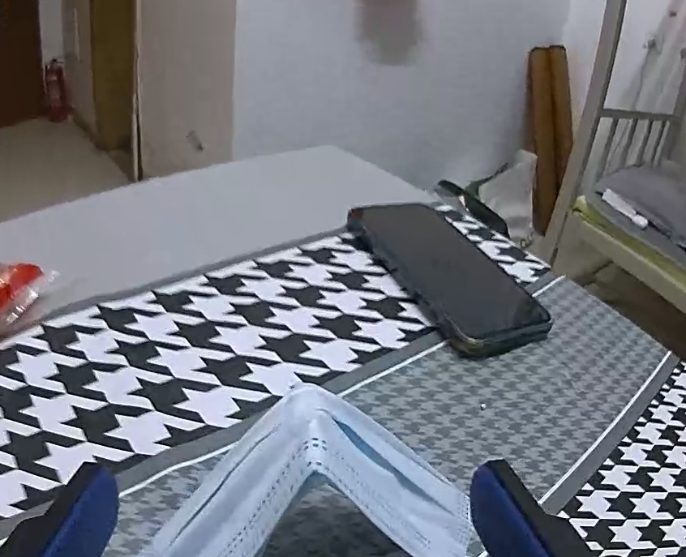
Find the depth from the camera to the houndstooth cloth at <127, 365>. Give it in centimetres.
23.6

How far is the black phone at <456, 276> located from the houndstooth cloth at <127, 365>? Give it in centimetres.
21.0

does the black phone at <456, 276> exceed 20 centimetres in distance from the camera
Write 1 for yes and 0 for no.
1

